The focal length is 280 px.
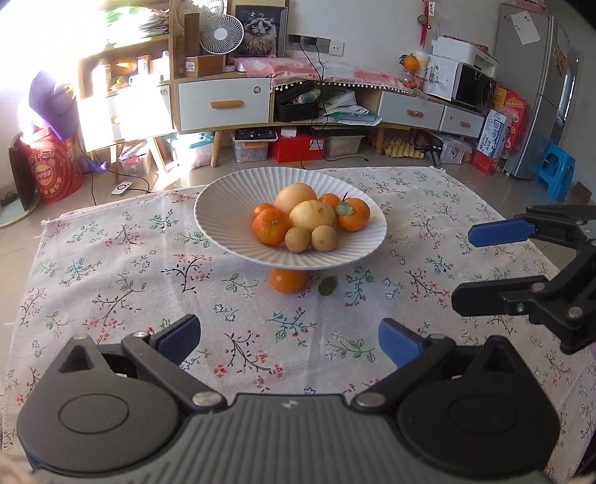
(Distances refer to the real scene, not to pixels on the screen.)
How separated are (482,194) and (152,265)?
167.6cm

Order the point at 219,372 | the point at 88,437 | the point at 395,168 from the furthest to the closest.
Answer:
1. the point at 395,168
2. the point at 219,372
3. the point at 88,437

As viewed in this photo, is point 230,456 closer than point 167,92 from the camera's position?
Yes

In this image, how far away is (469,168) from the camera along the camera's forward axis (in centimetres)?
154.9

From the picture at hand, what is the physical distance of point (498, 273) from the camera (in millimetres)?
303

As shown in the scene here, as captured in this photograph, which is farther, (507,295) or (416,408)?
(507,295)

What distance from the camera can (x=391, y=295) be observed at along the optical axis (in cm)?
26.6

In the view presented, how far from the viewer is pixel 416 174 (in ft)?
1.675

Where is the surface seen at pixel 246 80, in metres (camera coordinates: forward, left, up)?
(0.907, 0.163, 0.670)

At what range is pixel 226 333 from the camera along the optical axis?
0.749 feet

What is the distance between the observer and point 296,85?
98.2 centimetres

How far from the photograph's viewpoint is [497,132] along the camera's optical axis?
52.56 inches

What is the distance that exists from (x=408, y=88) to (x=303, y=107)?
620 mm

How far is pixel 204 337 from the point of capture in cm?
22.1

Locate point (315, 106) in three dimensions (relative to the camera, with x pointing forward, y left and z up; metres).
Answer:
(1.062, -0.111, 0.633)

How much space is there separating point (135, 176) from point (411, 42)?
1.682m

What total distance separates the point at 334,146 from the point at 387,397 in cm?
135.1

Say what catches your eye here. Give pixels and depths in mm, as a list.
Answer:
- white plate (224, 227): 281 mm
- loose leaf (328, 286): 277 mm
- flowered tablecloth (112, 283): 244 mm
